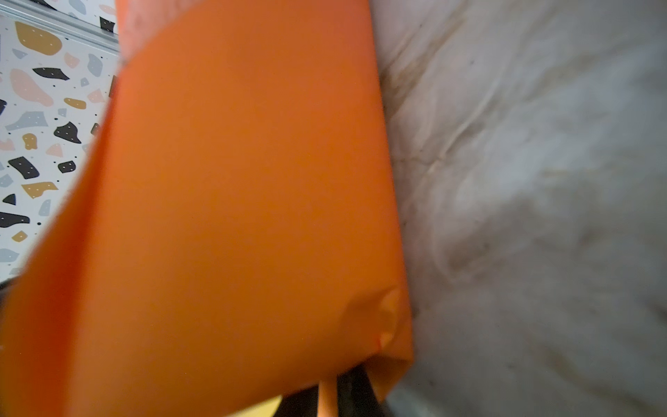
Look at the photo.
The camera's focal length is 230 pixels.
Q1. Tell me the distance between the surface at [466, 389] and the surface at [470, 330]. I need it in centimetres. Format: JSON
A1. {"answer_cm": 1.4}

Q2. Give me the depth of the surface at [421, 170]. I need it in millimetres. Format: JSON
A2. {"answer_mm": 76}

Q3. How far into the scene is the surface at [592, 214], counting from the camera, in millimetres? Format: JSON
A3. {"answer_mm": 46}

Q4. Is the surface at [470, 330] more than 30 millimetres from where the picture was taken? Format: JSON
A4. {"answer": true}

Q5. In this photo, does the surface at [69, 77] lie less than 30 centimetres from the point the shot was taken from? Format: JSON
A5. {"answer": false}

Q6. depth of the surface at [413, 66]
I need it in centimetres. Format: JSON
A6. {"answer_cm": 8.2}

